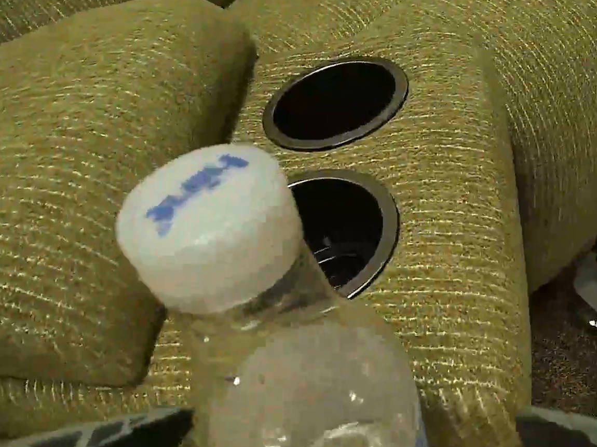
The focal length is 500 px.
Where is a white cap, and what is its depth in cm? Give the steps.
Position in the image: (212, 225)
Edges: (138, 273), (287, 184)
Size in the image = sqrt((287 - 138)^2 + (273 - 184)^2) = 174 px
Actual size ≈ 3.2 cm
Depth = focal length * actual size / size in the image = 500 * 3.2 / 174 = 9.2 cm
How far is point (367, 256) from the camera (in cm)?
29.9
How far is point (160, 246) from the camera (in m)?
0.088
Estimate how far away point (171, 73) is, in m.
0.316
